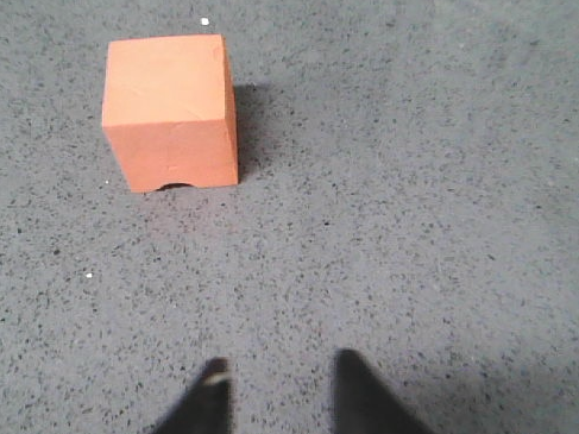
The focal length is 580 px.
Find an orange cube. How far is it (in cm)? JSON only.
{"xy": [168, 120], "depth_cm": 28.9}
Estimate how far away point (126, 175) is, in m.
0.323
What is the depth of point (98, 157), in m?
0.354
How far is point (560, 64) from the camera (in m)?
0.384
